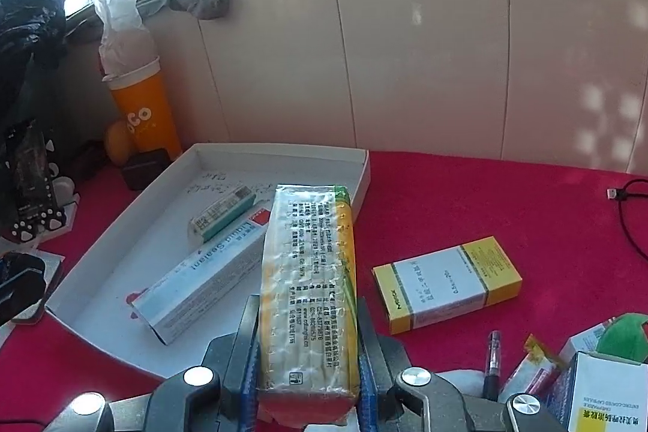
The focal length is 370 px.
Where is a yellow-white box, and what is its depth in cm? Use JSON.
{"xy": [429, 288], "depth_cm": 27.4}
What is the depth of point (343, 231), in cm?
11.5
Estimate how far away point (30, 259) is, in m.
0.182
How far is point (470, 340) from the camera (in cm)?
25.2
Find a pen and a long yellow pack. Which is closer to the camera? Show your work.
Pen: at (489, 389), depth ≈ 19.2 cm
Long yellow pack: at (306, 315), depth ≈ 9.7 cm
Compare the depths: 9.7 < 19.2
Answer: long yellow pack
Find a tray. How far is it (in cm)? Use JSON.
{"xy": [146, 240], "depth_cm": 41.5}
